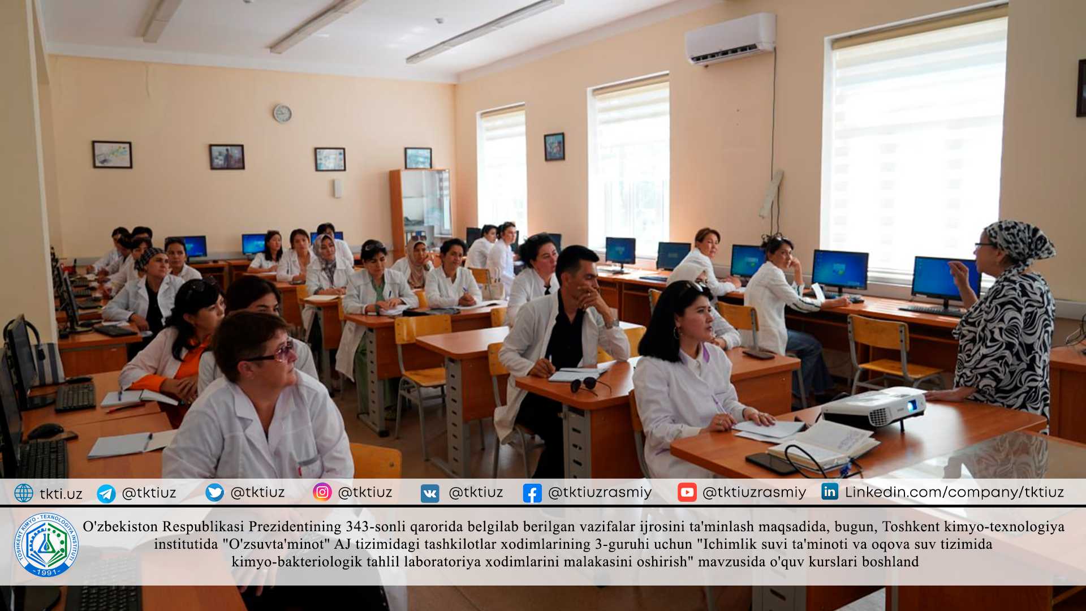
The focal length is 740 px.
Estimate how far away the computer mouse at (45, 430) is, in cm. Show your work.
Opposite edges: (26, 435), (64, 431)
Physical span ≈ 13.8 cm
Apparent span = sqrt((64 - 26)^2 + (435 - 431)^2) = 38 px
Depth = focal length * physical span / apparent span = 740 * 13.8 / 38 = 268.7 cm
